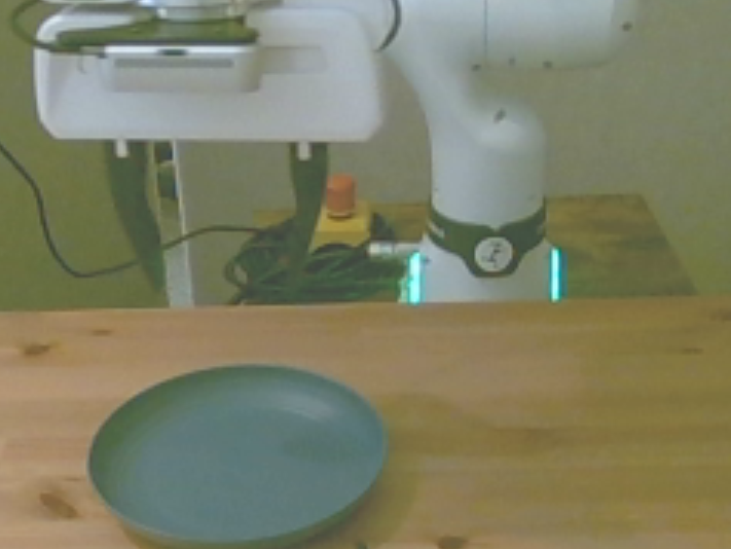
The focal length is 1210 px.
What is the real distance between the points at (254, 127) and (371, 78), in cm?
7.3
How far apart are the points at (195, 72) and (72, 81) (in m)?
0.073
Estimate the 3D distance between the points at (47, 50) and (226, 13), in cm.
10.7
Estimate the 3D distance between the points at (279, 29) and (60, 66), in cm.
12.9
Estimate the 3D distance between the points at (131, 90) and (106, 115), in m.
0.022
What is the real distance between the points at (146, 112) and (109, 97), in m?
0.023
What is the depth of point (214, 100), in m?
0.683
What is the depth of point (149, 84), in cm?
68.5
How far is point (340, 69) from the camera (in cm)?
66.2
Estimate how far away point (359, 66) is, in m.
0.660
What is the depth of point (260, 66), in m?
0.669
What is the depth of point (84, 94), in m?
0.694
